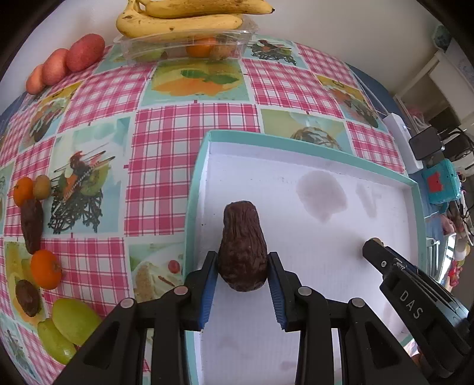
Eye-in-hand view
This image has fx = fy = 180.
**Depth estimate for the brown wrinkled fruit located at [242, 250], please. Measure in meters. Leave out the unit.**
0.098

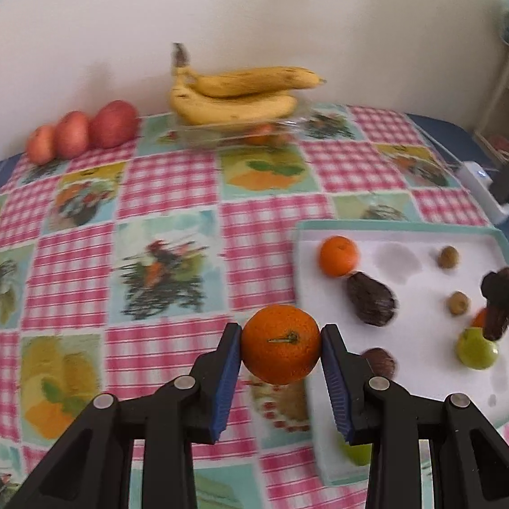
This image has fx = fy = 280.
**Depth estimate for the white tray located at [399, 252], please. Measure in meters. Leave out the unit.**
0.287

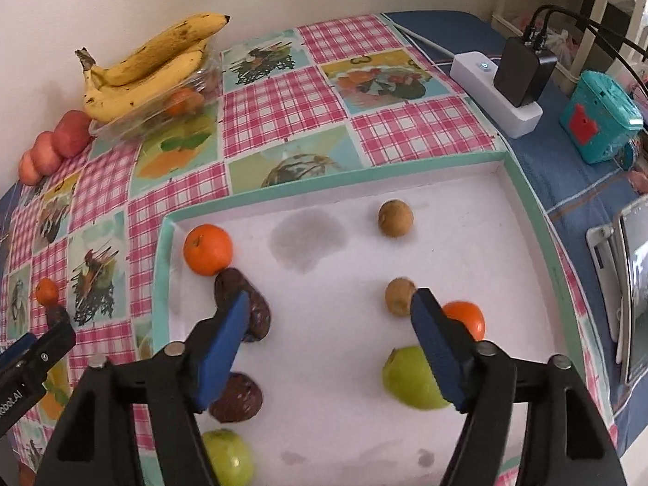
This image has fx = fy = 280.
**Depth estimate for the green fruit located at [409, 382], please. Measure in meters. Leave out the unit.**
0.133

